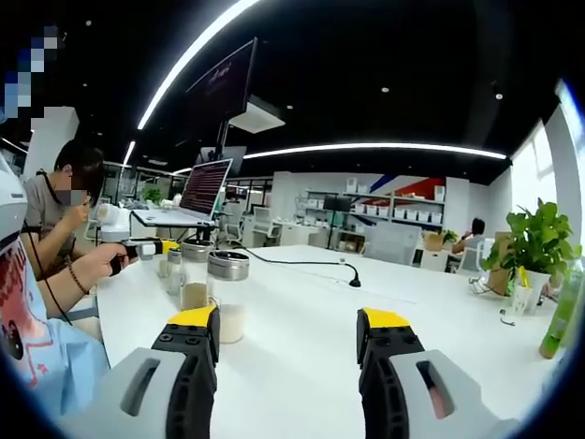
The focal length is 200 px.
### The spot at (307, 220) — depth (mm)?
5687

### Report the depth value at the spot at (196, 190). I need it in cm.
77.6

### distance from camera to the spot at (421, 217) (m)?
4.120

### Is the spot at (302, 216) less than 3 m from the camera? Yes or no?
no

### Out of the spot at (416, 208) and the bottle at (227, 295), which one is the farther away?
spot at (416, 208)

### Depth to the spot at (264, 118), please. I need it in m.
3.001

